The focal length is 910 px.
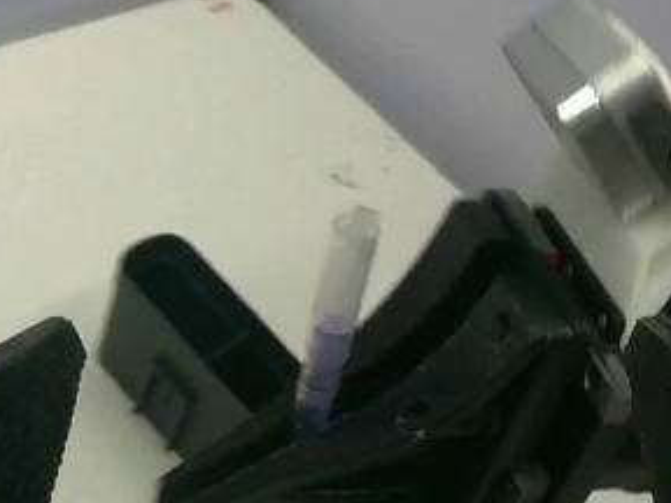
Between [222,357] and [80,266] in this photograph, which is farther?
[80,266]

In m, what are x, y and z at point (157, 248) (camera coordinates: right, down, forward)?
(-0.110, -0.003, 0.572)

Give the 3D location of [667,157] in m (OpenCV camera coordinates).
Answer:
(0.072, -0.020, 0.191)

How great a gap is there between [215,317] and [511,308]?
0.379 m

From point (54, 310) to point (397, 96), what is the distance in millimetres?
432

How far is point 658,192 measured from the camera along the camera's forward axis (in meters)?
0.200

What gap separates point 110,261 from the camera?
2.203ft

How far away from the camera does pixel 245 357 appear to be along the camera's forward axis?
1.843 ft

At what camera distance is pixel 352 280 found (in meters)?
0.229

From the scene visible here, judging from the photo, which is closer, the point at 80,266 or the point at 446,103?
the point at 80,266

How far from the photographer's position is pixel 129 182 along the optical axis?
0.726m

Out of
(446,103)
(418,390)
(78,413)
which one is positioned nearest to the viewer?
(418,390)

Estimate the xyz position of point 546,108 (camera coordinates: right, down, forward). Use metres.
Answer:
(0.048, -0.033, 0.204)

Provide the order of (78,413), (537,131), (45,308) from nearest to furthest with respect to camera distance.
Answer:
(78,413)
(45,308)
(537,131)

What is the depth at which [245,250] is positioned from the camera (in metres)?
0.723

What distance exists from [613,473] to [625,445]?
0.042ft

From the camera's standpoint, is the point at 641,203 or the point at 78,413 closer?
the point at 641,203

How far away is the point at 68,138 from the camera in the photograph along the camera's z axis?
733 mm

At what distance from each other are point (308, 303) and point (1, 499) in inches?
23.16

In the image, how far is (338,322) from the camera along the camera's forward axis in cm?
23.3

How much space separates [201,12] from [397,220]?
0.292 m

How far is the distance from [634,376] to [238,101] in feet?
2.359

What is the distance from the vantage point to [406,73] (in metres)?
0.909
